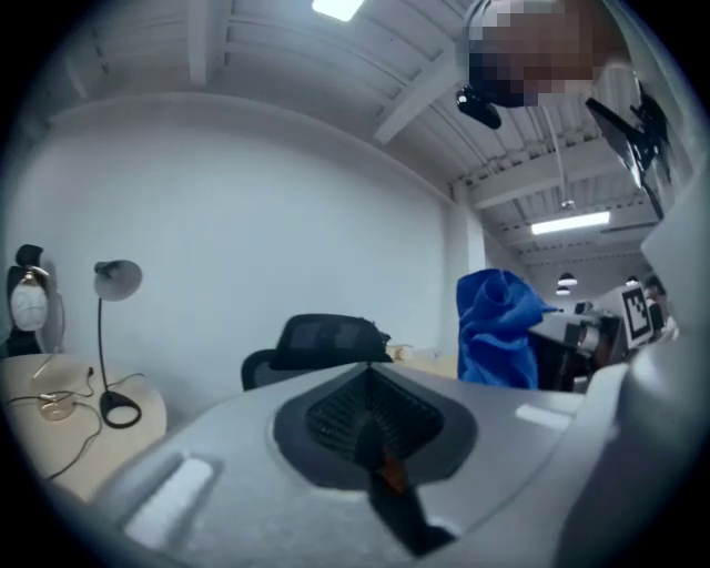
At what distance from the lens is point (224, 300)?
0.77 metres

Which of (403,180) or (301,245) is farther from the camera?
(403,180)

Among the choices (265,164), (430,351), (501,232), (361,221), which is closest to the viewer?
(265,164)

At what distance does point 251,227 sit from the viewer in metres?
0.84

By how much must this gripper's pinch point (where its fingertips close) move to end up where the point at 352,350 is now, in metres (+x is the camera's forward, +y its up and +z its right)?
(0.363, -0.141, -0.025)

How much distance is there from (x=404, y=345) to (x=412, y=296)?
430mm

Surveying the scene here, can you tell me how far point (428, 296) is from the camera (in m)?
1.55

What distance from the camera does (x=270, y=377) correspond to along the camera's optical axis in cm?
39.2

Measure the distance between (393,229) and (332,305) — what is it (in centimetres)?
81.6

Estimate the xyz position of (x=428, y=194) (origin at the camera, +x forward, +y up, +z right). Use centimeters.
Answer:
(166.5, 100.9, 79.3)

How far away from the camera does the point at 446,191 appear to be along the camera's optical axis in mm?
1785

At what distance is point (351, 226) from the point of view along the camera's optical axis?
116.0 centimetres

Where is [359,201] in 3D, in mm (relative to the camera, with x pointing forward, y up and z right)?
(1203, 638, 15)

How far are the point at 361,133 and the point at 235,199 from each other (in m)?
1.15

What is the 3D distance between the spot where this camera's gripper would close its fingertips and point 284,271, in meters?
0.94

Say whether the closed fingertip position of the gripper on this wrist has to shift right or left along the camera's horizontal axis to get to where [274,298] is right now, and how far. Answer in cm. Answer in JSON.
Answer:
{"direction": "left", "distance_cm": 48.8}

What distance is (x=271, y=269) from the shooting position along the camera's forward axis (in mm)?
898

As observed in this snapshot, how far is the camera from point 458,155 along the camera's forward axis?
1520 mm

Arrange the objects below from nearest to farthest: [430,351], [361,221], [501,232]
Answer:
1. [361,221]
2. [430,351]
3. [501,232]

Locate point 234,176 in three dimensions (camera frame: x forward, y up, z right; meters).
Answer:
(0.768, 0.648, -0.742)

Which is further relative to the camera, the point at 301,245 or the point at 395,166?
the point at 395,166

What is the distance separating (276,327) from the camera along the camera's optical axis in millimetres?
901

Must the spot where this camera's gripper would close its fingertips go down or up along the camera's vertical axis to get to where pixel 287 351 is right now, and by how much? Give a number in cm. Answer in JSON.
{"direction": "down", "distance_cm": 12.3}

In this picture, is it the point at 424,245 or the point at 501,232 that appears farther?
the point at 501,232

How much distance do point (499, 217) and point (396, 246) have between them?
2696 mm

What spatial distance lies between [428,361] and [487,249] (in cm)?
235.5

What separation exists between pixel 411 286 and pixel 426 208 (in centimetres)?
89.4
